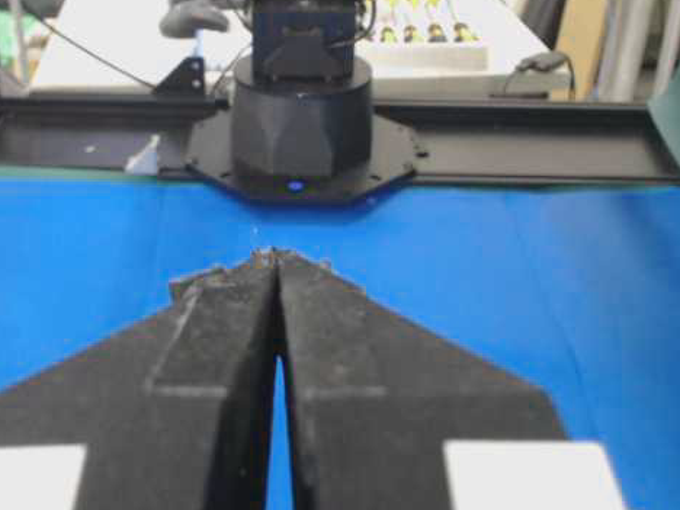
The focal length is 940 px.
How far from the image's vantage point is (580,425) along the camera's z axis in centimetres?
58.3

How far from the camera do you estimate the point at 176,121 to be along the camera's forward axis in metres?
0.94

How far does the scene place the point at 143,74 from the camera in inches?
47.27

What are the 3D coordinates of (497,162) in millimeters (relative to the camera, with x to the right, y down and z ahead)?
(147, -87, 890)

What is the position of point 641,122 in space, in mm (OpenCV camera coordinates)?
(309, -136, 984)

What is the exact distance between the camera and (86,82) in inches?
44.68

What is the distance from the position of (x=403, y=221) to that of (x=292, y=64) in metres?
0.16

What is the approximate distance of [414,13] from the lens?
1354 millimetres

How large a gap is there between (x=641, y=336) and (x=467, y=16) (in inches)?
32.07

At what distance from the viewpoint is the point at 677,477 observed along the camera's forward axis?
0.55 m

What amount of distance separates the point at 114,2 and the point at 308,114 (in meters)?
0.82

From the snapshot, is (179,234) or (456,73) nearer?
(179,234)

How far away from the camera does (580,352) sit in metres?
0.65

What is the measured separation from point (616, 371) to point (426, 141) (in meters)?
0.36

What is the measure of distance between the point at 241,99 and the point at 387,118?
203 mm

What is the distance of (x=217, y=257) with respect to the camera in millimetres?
718

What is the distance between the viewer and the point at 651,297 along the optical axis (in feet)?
2.33

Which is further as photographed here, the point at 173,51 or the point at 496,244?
the point at 173,51

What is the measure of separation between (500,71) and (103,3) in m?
0.66

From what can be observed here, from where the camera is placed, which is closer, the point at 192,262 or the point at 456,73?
the point at 192,262

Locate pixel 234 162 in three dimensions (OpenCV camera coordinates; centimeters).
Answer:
(-9.3, -8.2, 82.7)
